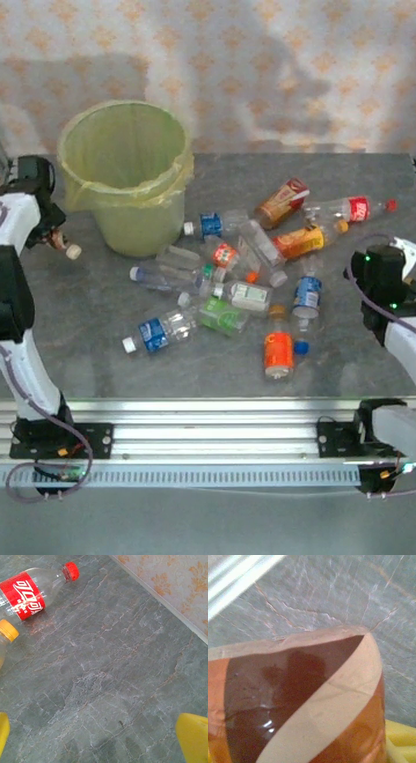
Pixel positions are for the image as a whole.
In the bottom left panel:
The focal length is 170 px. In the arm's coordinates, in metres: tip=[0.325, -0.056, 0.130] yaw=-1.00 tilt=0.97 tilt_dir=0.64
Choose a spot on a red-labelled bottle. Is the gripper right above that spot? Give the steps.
Red-labelled bottle: pixel (21, 591)
Going straight down, the gripper lands at: (102, 737)
Error right in the image: about -0.109 m
Error up in the image: about 0.188 m
Image right, in the arm's axes = (cos(yaw), sin(yaw)) = (cos(-1.00), sin(-1.00)) = (0.540, -0.841)
Image up, in the arm's axes = (-sin(yaw), cos(yaw)) = (0.841, 0.540)
Move = error right * image right + error up * image up = -0.109 * (0.540, -0.841) + 0.188 * (0.841, 0.540) = (0.099, 0.193) m
New position = tip + move = (0.325, -0.056) + (0.099, 0.193) = (0.424, 0.137) m
Length of the move = sqrt(0.099^2 + 0.193^2) = 0.217 m
Lined up (within 0.02 m)? 0.217 >= 0.02, so no
